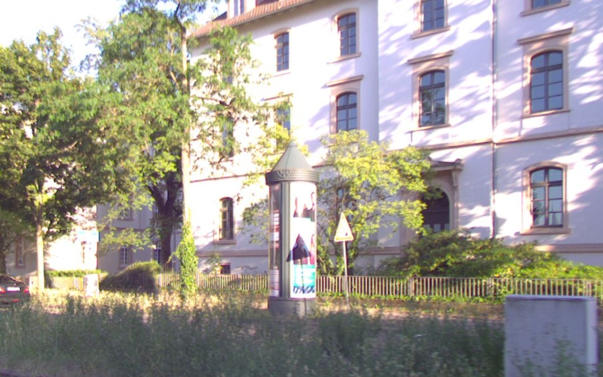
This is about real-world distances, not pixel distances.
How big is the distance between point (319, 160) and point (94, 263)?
23222mm

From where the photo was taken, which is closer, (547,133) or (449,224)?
(547,133)

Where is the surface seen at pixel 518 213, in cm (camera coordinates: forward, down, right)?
(2511, 98, 785)

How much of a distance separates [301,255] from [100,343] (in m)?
12.7

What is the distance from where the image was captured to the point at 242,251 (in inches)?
1239

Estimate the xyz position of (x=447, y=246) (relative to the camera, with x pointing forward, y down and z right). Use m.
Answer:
(22.96, 2.01, 4.95)

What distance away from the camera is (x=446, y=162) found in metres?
25.8

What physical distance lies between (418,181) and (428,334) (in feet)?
51.3

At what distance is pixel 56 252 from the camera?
4225 centimetres

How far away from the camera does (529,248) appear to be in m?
20.6

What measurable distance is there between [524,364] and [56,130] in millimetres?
18587

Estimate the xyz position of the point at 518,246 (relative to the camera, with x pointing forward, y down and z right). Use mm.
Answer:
(24920, 2170, 7840)

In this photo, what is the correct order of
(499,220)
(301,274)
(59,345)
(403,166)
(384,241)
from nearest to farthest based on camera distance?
(59,345), (301,274), (403,166), (499,220), (384,241)

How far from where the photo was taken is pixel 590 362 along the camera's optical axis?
4.11 metres

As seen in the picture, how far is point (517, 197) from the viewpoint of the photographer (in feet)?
82.7

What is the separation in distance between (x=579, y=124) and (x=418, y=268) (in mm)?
7764

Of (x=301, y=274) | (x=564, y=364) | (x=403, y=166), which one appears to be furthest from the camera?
(x=403, y=166)

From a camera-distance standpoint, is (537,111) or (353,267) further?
(537,111)

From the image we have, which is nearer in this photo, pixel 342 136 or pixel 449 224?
pixel 342 136

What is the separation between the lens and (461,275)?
827 inches

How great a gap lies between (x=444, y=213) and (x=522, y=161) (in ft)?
11.0

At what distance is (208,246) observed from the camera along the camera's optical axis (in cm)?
3273

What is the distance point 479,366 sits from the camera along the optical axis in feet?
21.9
